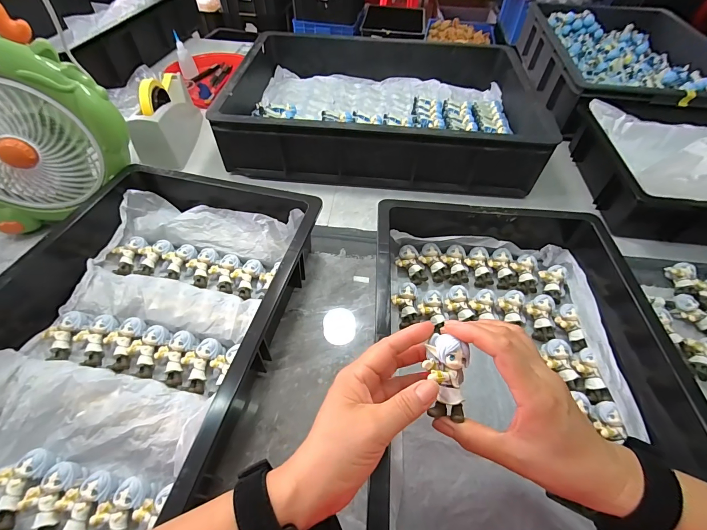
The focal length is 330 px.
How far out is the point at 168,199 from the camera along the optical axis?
51.0cm

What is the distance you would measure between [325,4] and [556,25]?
4.614 feet

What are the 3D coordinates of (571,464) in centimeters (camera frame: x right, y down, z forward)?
(14.2, 13.0, 21.3)

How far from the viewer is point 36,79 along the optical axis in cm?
38.5

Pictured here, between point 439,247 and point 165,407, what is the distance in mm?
401

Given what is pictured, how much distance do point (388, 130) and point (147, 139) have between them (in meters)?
0.428

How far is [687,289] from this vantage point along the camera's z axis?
1.508 feet

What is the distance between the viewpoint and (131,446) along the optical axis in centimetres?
32.2

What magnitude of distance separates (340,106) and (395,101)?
127mm

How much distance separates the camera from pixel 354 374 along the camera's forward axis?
0.757ft

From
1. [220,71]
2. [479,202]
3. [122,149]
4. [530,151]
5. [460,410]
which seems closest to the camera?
[460,410]

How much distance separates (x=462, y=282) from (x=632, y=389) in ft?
0.721

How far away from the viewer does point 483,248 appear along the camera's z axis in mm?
491

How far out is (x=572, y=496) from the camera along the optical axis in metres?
0.211

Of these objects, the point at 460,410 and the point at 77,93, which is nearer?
the point at 460,410

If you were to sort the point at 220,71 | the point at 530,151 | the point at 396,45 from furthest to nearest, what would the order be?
1. the point at 220,71
2. the point at 396,45
3. the point at 530,151

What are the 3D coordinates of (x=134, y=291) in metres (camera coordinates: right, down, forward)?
(-0.279, 0.034, 0.418)

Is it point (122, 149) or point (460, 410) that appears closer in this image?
point (460, 410)

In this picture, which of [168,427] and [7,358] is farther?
[7,358]

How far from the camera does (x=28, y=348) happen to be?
1.253ft

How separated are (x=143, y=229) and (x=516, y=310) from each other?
1.769 feet

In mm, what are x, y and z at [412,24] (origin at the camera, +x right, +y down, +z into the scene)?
(347, -1404, 1907)

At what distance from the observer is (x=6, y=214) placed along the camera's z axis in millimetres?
480
